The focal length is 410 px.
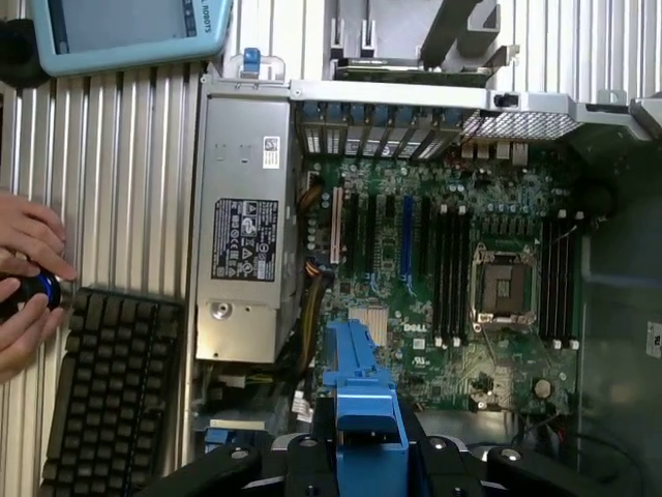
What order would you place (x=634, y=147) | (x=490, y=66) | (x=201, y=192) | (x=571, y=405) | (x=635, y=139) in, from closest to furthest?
(x=201, y=192)
(x=635, y=139)
(x=634, y=147)
(x=490, y=66)
(x=571, y=405)

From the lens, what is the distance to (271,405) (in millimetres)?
379

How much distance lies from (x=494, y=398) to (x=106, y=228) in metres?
0.503

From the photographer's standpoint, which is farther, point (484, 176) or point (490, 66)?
point (484, 176)

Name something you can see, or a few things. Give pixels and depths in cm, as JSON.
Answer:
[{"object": "motherboard", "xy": [445, 269], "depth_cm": 47.1}, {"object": "keyboard", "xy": [110, 403], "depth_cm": 45.2}, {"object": "pendant", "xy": [124, 31], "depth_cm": 46.5}]

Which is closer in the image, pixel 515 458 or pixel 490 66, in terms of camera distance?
pixel 515 458

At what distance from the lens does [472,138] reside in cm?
42.7

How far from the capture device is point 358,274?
0.470 m

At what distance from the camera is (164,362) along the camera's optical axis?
17.92 inches

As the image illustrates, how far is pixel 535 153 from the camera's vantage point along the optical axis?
1.545 feet

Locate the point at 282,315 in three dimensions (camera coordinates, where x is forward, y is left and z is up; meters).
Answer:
(0.346, 0.040, -0.053)

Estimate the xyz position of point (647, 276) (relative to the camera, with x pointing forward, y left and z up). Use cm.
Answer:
(37.8, -29.8, -2.2)

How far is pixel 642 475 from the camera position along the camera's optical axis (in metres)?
0.377

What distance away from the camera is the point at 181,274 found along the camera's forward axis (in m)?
0.491

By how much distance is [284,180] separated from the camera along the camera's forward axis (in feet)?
1.068

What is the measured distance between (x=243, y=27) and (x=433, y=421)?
524 millimetres

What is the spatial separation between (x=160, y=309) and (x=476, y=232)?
374mm

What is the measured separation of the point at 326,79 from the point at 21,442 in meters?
0.573
